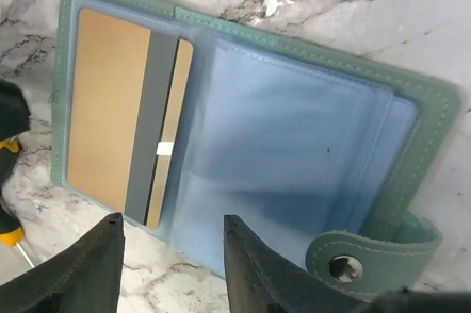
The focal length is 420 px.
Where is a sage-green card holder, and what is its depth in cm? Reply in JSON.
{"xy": [305, 139], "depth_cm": 14.0}
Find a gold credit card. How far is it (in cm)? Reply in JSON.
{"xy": [132, 68], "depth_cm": 16.7}
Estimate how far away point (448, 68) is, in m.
0.12
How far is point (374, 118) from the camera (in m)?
0.13
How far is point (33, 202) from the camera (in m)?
0.25
